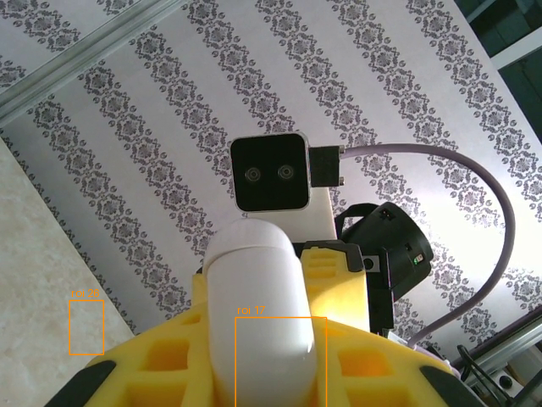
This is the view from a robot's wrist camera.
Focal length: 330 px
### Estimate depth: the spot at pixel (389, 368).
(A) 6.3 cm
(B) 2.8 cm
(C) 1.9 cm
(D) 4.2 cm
A

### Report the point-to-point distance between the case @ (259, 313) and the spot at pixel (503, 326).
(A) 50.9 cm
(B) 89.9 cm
B

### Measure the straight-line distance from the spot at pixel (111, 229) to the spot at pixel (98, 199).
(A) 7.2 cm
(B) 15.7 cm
A

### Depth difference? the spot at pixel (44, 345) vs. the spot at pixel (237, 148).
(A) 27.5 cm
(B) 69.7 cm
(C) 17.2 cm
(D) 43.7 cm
A

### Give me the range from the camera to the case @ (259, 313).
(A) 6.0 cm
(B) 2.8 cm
A

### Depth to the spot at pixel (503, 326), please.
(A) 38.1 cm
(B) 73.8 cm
B

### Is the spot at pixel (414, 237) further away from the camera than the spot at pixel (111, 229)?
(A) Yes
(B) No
B

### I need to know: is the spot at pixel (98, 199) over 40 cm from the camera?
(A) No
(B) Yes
B

